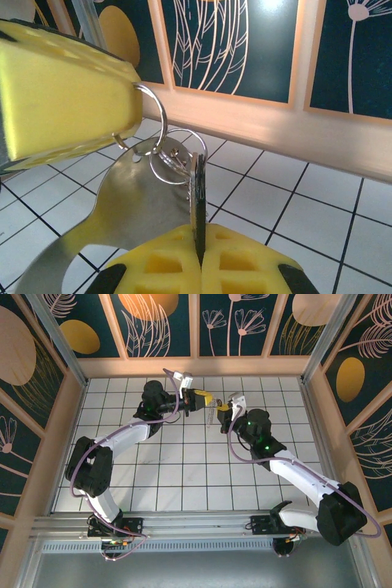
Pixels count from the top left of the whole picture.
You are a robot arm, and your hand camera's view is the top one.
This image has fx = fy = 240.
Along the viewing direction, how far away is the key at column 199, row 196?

approx. 74 mm

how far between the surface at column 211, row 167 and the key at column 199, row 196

approx. 468 mm

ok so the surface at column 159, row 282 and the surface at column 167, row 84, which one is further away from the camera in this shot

the surface at column 167, row 84

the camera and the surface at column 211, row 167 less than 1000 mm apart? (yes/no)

yes

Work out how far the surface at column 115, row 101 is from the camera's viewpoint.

approx. 73 mm

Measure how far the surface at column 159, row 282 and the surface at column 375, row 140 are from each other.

approx. 512 mm

